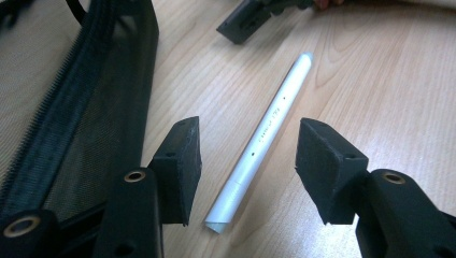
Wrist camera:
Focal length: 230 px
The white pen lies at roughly 152 mm from the camera.
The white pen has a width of 12 mm.
